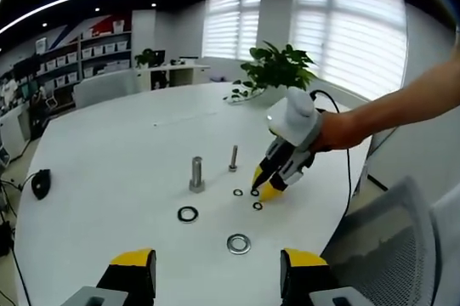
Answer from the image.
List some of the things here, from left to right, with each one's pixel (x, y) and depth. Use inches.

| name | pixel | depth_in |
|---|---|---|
| white storage bin | [87, 53] | 110.0 |
| white storage bin | [99, 50] | 116.3 |
| white storage bin | [121, 46] | 127.1 |
| silver metal bolt | [196, 184] | 13.3 |
| green potted plant | [271, 66] | 30.7 |

